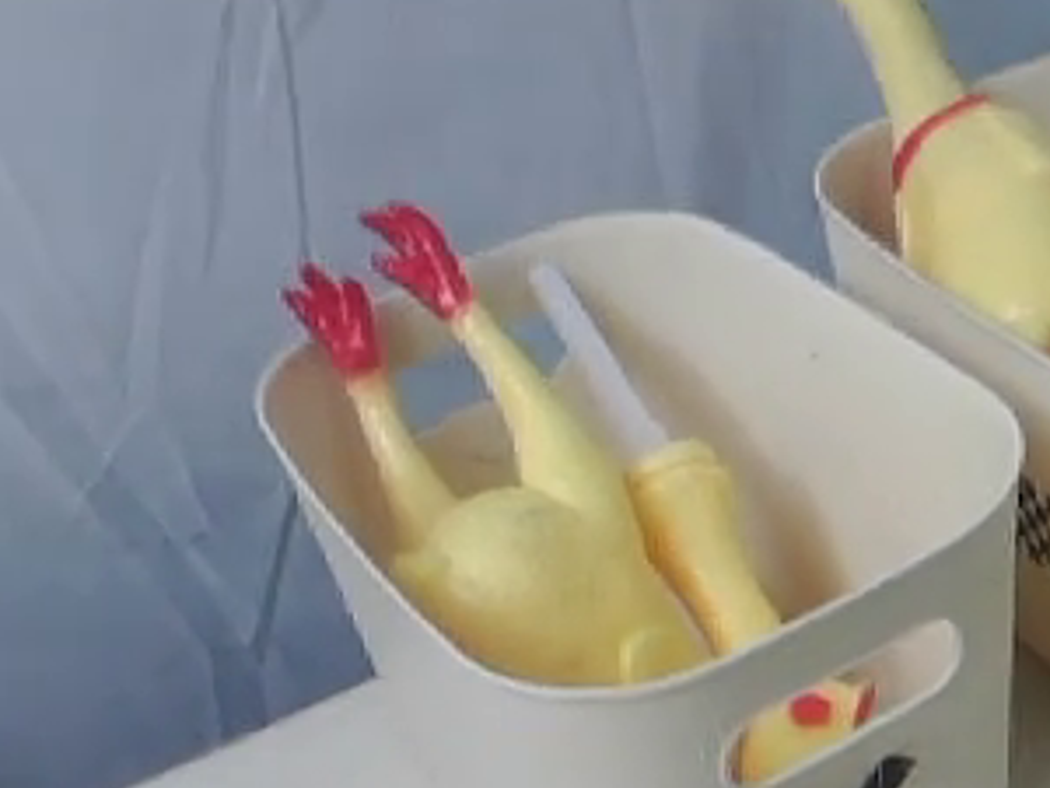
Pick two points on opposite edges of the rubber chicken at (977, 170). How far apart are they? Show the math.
Real size ≈ 5.9 cm
Edge pixels: (900, 230), (1034, 127)
Size in the image = √((1034 - 900)² + (230 - 127)²) = 169 px
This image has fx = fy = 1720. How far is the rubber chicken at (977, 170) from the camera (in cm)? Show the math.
Depth = focal length × real size / size in the image = 1720 × 5.9 / 169 = 60.0 cm
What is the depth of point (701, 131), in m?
0.795
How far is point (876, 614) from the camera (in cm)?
46.3
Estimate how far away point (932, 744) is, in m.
0.512
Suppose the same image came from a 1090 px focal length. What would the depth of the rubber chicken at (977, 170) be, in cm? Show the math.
Depth = focal length × real size / size in the image = 1090 × 5.9 / 169 = 38.1 cm
